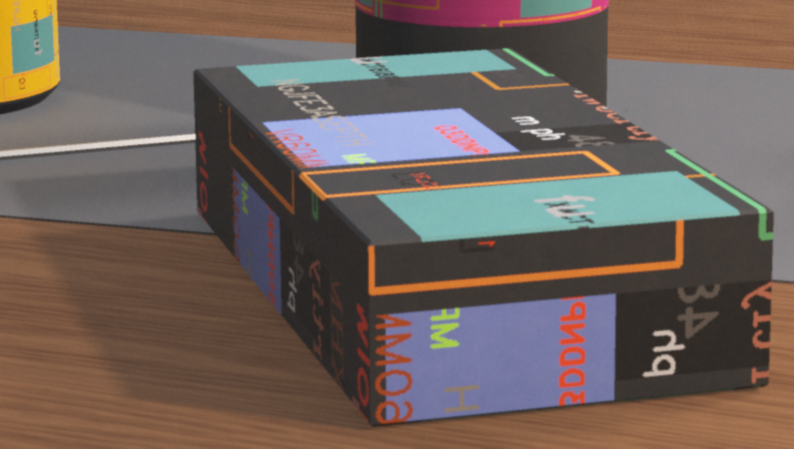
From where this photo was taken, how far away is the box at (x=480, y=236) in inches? About 21.8 inches
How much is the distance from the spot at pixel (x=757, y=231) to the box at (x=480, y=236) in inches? About 2.4 inches
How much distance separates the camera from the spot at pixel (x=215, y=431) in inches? About 22.0 inches
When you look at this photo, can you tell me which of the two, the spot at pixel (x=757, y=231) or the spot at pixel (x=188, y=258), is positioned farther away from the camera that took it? The spot at pixel (x=188, y=258)
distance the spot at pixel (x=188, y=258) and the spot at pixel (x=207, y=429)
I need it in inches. About 5.1 inches
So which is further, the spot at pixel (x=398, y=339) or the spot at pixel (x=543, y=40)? The spot at pixel (x=543, y=40)
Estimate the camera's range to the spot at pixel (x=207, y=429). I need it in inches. About 22.1 inches
